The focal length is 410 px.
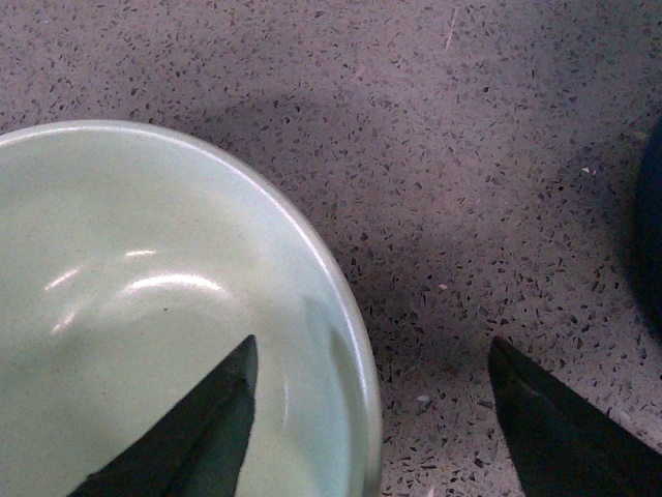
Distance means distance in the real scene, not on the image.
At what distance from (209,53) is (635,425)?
17.5 cm

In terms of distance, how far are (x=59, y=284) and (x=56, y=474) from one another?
0.182 feet

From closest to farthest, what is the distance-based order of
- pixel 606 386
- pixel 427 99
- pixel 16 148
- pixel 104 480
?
1. pixel 104 480
2. pixel 16 148
3. pixel 606 386
4. pixel 427 99

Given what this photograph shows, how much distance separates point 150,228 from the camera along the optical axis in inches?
4.60

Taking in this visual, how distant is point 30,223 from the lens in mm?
102

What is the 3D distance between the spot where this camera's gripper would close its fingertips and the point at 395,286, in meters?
0.03

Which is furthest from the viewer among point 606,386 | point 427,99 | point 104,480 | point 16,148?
point 427,99

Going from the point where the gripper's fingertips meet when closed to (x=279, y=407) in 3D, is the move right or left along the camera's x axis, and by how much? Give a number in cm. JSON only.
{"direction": "left", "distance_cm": 2.3}

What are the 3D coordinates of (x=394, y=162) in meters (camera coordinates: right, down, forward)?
(0.020, -0.029, 0.131)

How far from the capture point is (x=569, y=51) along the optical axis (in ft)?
0.44

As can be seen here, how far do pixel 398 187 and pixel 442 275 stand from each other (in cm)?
3.0

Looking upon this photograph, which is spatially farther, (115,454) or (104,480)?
(115,454)

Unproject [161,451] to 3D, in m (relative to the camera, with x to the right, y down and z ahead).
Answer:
(-0.027, 0.031, 0.064)

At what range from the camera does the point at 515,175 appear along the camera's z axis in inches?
5.00

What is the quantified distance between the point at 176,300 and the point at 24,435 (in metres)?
0.06

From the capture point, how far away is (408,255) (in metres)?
0.12

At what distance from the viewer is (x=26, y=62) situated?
150 millimetres

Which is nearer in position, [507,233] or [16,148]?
[16,148]

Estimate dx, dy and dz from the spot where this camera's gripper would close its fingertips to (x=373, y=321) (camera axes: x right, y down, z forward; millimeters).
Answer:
(5, -2, 22)

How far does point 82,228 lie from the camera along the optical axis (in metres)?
0.11

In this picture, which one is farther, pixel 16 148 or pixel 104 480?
pixel 16 148

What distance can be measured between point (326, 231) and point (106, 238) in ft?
0.21

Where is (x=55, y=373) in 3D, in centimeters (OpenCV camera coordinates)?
(-8.3, 3.6, 12.2)

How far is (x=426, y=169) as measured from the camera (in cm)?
13.0

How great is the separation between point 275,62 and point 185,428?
0.392 ft

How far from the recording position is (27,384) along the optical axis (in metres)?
0.12

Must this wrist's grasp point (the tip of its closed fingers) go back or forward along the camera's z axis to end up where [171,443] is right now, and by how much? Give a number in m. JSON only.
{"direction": "back", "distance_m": 0.034}
